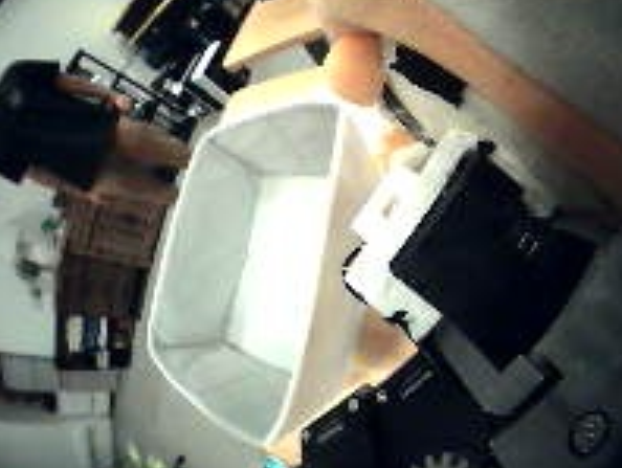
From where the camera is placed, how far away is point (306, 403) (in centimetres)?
19.9

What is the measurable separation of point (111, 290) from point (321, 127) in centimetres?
242.9

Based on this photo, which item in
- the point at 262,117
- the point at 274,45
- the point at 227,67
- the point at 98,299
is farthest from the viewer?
the point at 98,299

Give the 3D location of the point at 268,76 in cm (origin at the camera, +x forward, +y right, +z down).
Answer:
(178.3, -34.6, -135.5)

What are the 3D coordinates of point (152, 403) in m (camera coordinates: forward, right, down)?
(1.608, -1.414, 1.593)

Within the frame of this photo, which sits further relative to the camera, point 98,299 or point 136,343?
point 136,343

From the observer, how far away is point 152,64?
184.3cm

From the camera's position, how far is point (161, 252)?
77.24 inches

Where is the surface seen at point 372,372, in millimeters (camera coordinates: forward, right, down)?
(283, 82, 180)

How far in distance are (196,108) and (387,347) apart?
2.603 metres

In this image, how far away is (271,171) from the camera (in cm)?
40.2

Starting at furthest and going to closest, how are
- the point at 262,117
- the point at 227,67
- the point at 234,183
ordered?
the point at 227,67
the point at 234,183
the point at 262,117

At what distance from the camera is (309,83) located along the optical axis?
461mm

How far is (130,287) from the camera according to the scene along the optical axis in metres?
1.884

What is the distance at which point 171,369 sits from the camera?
0.251 metres

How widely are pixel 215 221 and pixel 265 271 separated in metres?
0.116

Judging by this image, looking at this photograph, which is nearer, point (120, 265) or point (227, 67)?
point (227, 67)

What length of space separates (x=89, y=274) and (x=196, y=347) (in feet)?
6.900

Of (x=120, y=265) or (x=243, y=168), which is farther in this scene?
(x=120, y=265)

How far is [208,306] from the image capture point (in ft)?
1.162

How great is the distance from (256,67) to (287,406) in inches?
99.73

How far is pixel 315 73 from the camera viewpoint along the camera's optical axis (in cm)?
46.1

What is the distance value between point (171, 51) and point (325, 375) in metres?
2.857
